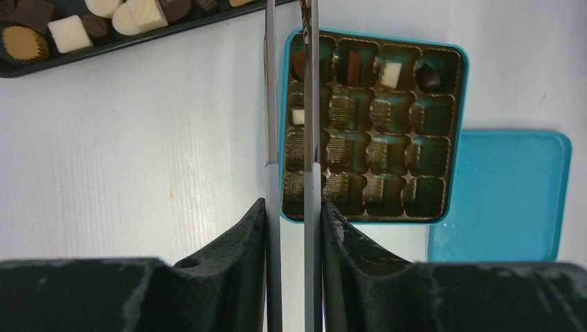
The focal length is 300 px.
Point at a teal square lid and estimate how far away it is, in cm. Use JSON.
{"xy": [500, 225], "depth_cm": 38.5}
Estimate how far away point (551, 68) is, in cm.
37.0
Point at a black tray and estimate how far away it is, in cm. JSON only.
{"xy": [15, 69], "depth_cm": 26.2}
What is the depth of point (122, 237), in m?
0.317
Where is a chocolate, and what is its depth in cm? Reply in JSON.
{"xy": [428, 82], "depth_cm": 31.0}
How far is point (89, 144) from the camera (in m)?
0.301
